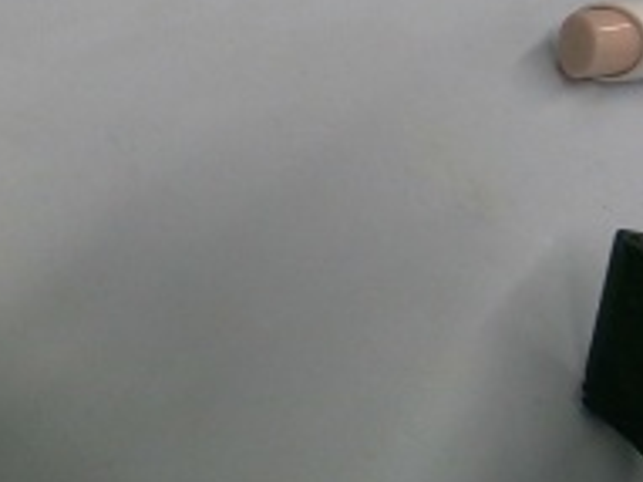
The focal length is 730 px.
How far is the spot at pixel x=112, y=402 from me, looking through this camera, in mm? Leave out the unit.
97
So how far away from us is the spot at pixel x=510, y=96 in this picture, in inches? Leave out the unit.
5.1
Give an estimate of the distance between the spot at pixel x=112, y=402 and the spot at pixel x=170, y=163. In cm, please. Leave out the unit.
3.8
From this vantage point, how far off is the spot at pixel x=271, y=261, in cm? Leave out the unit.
10.9
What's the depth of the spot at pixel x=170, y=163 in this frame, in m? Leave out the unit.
0.112
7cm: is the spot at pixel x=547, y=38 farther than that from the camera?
Yes.
